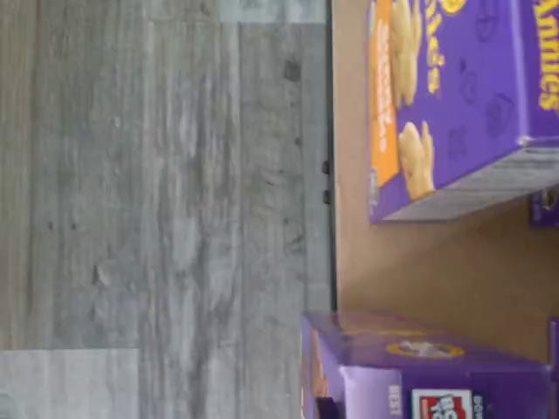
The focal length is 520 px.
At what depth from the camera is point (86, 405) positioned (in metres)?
0.378

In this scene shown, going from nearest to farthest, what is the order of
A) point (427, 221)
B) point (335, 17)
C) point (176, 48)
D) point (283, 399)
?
point (427, 221)
point (335, 17)
point (283, 399)
point (176, 48)

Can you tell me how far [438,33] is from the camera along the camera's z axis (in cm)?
18.9

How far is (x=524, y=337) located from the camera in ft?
1.063

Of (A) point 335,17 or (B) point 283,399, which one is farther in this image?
(B) point 283,399

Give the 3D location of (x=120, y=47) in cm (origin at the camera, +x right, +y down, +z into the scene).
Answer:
(-12.8, -13.2, 40.7)

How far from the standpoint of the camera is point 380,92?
28.4cm

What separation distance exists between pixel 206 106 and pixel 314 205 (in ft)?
0.370

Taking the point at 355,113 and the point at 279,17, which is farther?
the point at 279,17

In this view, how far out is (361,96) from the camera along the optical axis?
34.1 cm

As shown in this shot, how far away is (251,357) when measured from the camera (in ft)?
1.269

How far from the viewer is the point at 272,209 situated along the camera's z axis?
0.400 m

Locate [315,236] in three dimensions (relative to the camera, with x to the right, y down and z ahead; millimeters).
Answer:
(22, 14, 399)

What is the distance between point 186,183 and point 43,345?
0.507 feet

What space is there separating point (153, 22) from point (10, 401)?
11.79 inches

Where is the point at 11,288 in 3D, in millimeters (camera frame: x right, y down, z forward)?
(-200, 50, 385)

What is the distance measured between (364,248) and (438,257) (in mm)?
46

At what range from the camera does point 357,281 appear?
1.077 feet

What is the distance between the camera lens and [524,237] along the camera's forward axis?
0.330 m

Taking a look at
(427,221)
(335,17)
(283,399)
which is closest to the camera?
(427,221)

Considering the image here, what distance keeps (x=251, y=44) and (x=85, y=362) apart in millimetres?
268

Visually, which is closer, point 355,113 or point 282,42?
point 355,113

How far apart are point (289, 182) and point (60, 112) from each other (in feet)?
0.592
